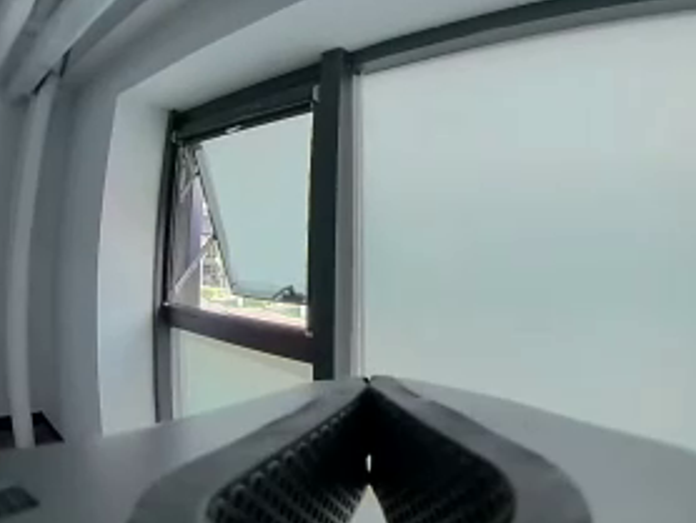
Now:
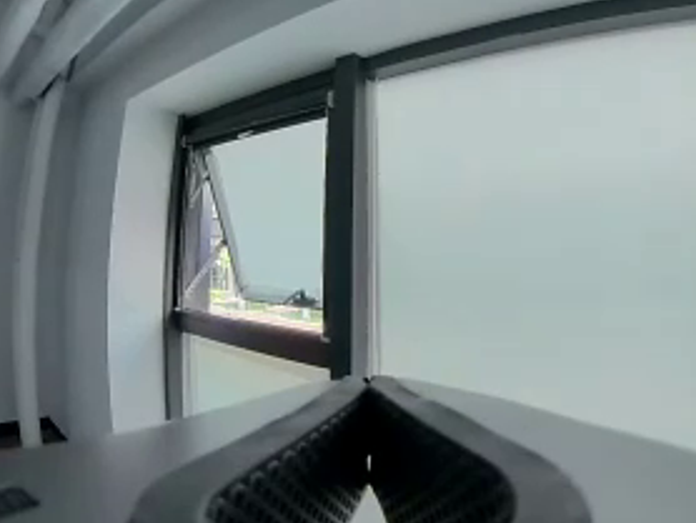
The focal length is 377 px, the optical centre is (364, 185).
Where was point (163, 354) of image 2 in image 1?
[153, 349]
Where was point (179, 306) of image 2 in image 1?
[168, 301]
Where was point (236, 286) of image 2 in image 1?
[228, 282]
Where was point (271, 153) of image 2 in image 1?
[260, 148]
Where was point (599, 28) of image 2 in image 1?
[587, 23]
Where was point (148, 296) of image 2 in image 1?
[138, 291]
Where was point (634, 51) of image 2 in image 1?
[622, 45]
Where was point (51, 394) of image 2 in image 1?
[43, 389]
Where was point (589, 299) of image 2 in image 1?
[576, 292]
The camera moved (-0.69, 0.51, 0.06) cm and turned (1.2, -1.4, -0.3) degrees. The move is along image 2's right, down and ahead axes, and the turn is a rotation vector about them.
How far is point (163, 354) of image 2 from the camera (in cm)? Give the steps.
Same point in image 1: (153, 349)
Lens distortion: too large to triangulate
Depth ≈ 138.8 cm
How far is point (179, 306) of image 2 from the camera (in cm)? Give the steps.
Same point in image 1: (168, 301)
Lens distortion: too large to triangulate
Depth ≈ 141.4 cm
